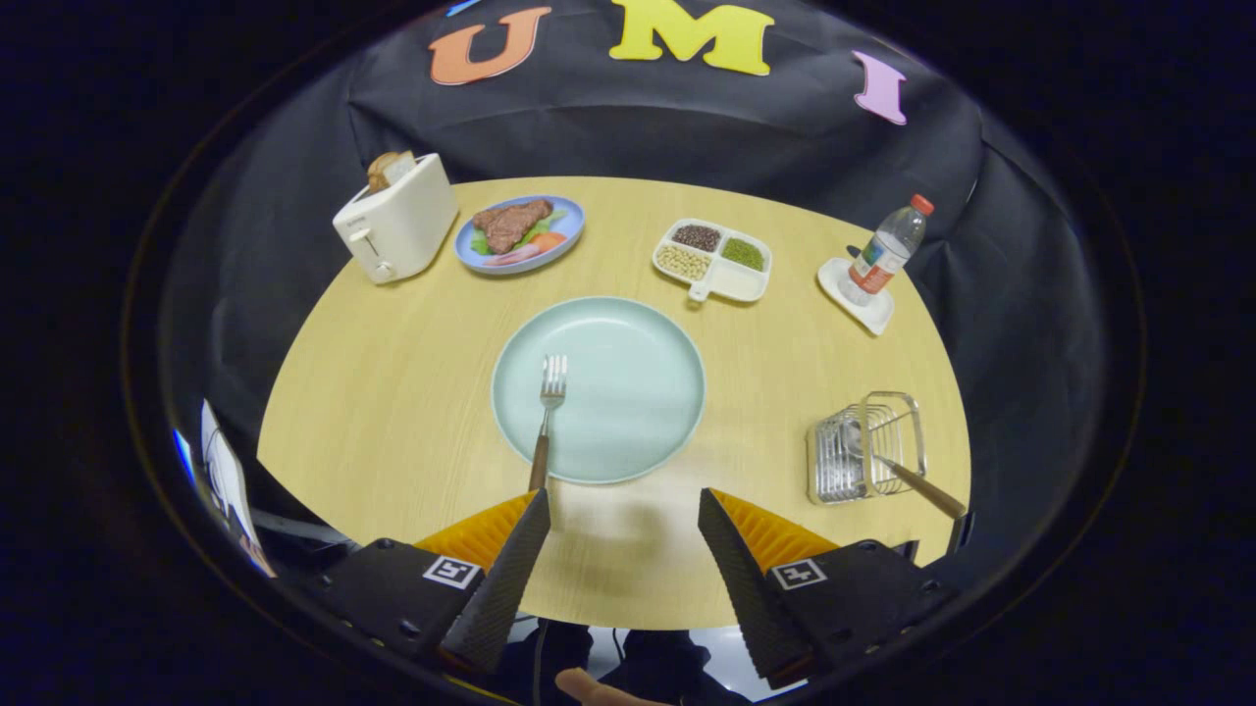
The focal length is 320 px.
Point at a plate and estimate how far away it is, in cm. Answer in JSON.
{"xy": [628, 393], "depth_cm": 31.2}
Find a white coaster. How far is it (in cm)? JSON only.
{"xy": [856, 293], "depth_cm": 38.5}
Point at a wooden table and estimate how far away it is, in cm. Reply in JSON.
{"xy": [393, 393], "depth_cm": 29.3}
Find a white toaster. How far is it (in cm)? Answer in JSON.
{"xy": [396, 223], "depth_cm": 27.8}
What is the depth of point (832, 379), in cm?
33.3
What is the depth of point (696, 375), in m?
0.31
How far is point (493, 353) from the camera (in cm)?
33.2
